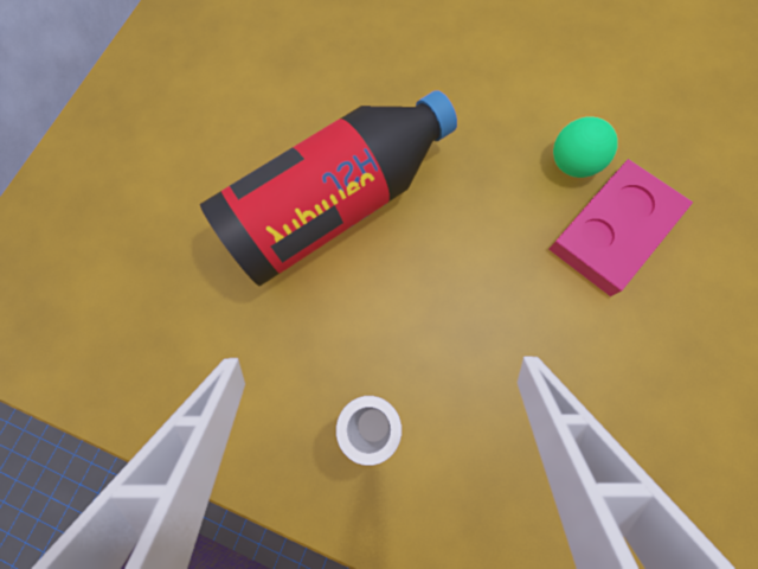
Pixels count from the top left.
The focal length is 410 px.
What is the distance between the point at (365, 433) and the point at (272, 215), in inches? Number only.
6
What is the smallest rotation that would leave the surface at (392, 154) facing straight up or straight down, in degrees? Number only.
40
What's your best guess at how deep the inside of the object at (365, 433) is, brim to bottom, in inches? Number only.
2
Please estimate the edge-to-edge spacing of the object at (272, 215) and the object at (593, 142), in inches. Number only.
3
